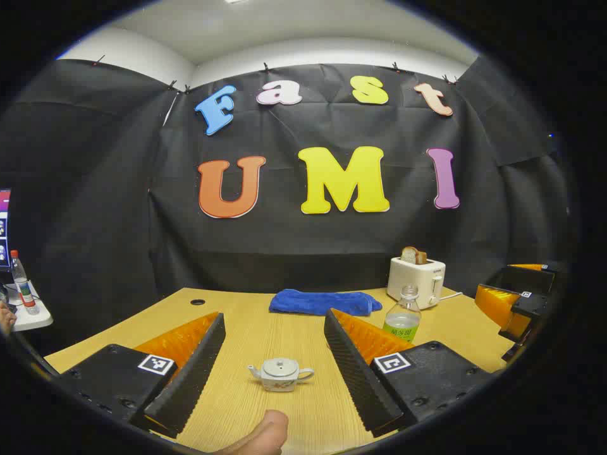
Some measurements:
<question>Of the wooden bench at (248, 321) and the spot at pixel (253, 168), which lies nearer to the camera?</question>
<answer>the wooden bench at (248, 321)</answer>
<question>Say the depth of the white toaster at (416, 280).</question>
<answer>approx. 19.9 inches</answer>
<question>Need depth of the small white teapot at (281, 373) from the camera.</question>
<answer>approx. 7.8 inches</answer>
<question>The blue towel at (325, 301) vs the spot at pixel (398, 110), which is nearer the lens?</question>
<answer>the blue towel at (325, 301)</answer>
